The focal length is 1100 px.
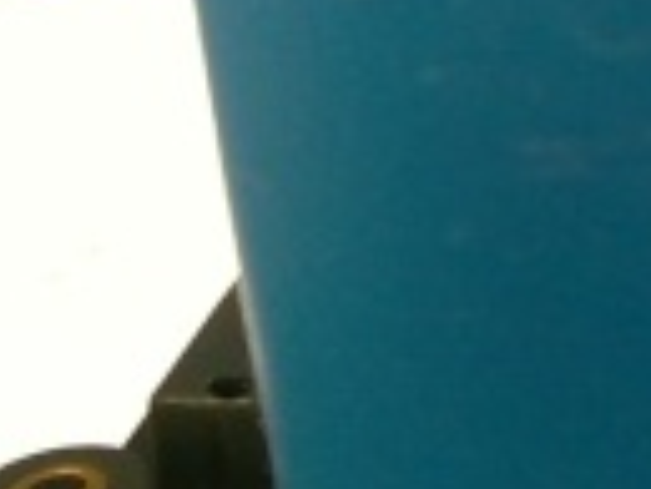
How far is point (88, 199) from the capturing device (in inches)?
11.12

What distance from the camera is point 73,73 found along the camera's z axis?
1.152ft

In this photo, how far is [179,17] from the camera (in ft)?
1.27

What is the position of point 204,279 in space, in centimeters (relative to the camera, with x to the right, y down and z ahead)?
(-2.5, 0.7, 24.6)

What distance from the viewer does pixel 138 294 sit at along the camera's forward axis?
0.24m

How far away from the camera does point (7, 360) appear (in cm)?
23.1

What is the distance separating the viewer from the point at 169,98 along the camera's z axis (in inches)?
13.00

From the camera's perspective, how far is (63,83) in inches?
13.66

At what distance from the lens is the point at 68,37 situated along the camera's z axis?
37.7cm

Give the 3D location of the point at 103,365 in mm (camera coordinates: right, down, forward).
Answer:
(-41, 23, 225)

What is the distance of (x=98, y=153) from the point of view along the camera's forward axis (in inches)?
11.93

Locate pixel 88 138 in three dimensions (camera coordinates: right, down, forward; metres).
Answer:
(-0.061, -0.029, 0.312)
